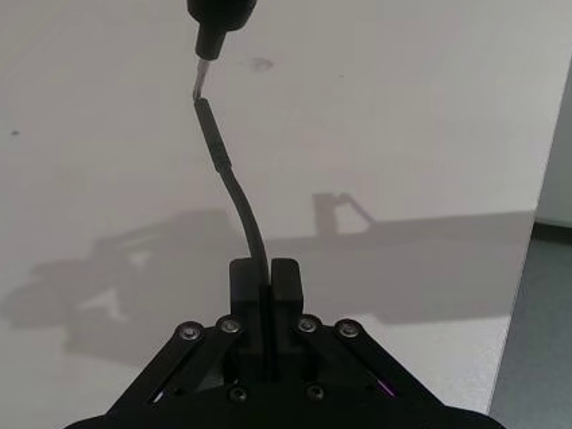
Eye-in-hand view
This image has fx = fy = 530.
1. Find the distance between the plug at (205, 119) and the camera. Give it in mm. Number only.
370
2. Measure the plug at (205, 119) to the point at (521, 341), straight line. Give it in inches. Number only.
48.2
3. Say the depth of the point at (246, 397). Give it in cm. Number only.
12.1
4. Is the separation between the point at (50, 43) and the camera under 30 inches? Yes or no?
Yes.
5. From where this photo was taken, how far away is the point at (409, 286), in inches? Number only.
11.0
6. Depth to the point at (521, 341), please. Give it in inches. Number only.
52.8
